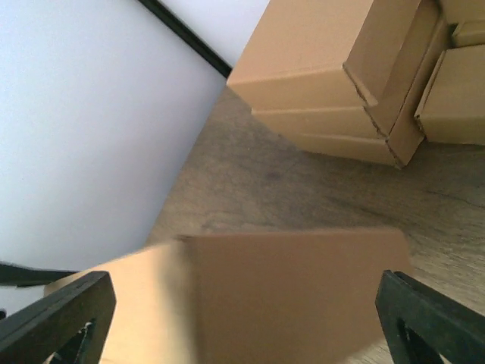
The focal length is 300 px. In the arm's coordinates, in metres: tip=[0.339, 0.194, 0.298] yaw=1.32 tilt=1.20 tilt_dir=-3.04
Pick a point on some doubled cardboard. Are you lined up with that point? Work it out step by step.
Doubled cardboard: pixel (371, 121)
Going straight down, the gripper lands at: (455, 360)
Gap right in the picture ≈ 0.020 m (measured in the arm's xy plane; from this camera angle, the point appears left of the landing spot)
Gap up in the picture ≈ 0.215 m
Picture right, in the arm's axes = (cos(yaw), sin(yaw)) = (cos(1.32), sin(1.32)) = (0.248, 0.969)
Picture up, in the arm's axes = (-sin(yaw), cos(yaw)) = (-0.969, 0.248)
Move = gap right × picture right + gap up × picture up = 0.020 × (0.248, 0.969) + 0.215 × (-0.969, 0.248) = (-0.203, 0.073) m
Goal = tip + move = (0.339, 0.194) + (-0.203, 0.073) = (0.136, 0.267) m
Distance to move = √((-0.203)² + 0.073²) = 0.216 m
Lined up (within 0.02 m)? 0.216 ≥ 0.02, so no
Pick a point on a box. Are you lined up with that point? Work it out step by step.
Box: pixel (450, 113)
Going straight down, the gripper lands at: (455, 360)
Gap right in the picture ≈ 0.088 m
Gap up in the picture ≈ 0.217 m
Picture right, in the arm's axes = (cos(yaw), sin(yaw)) = (cos(1.32), sin(1.32)) = (0.248, 0.969)
Picture up, in the arm's axes = (-sin(yaw), cos(yaw)) = (-0.969, 0.248)
Move = gap right × picture right + gap up × picture up = 0.088 × (0.248, 0.969) + 0.217 × (-0.969, 0.248) = (-0.188, 0.139) m
Goal = tip + move = (0.339, 0.194) + (-0.188, 0.139) = (0.151, 0.333) m
Distance to move = √((-0.188)² + 0.139²) = 0.234 m
Lined up (within 0.02 m)? 0.234 ≥ 0.02, so no
